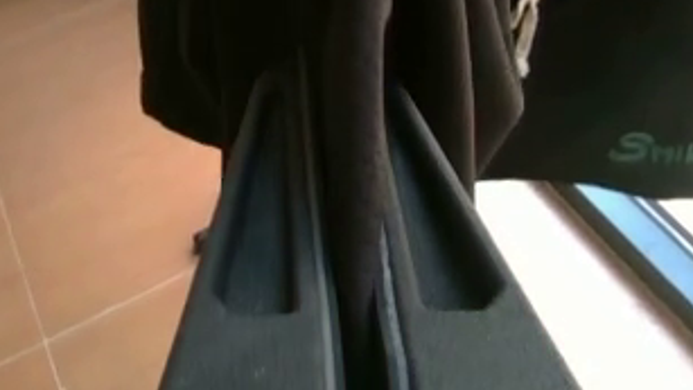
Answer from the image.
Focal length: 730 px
Question: Between pixel (450,375) and pixel (104,264), which is nearer the lens? Answer in a sentence.
Answer: Between pixel (104,264) and pixel (450,375), the lens is nearest to pixel (450,375).

Question: Depth reading at pixel (551,136)? Give it in metres. Answer in a sentence.
Answer: The depth at pixel (551,136) is 0.62 m.

Question: Need depth of pixel (630,386) from the camera. Give it in metres. Answer in a sentence.
Answer: Along the camera's viewing axis, pixel (630,386) is 1.24 m out.

Question: Pixel (19,107) — depth? Give it in metres. Answer in a sentence.
Answer: The depth of pixel (19,107) is 1.64 m.

Question: From this vantage point, how far off is pixel (441,271)? Give it in metres. Answer in a sentence.
Answer: From the lens, pixel (441,271) is about 0.10 m away.

Question: what is distance of pixel (416,296) to the camera
Give it in metres. Answer in a sentence.
Answer: The picture puts pixel (416,296) at a depth of 0.09 m.

Question: Pixel (450,375) from pixel (104,264), distance? Give it in metres. Answer in a sentence.
Answer: The direct distance between pixel (450,375) and pixel (104,264) works out to 1.41 m.

